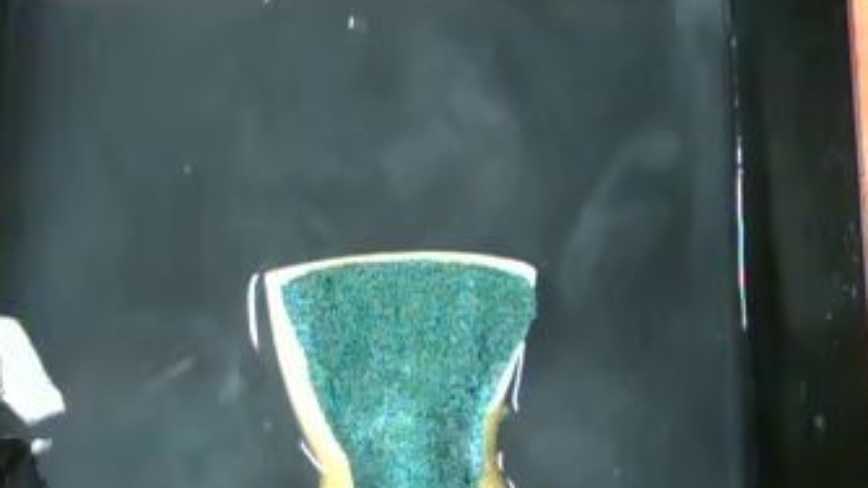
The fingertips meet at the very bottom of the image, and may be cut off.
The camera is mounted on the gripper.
[request] Does the hand's line of travel pass the smaller black tray at <365, 53> at a distance of 5 centimeters or less?
A. No B. Yes
[reply] B.
[request] Tell me how much farther the gripper must advance to line up with the smaller black tray at <365, 53>.
A. 12 centimeters B. 19 centimeters
[reply] A.
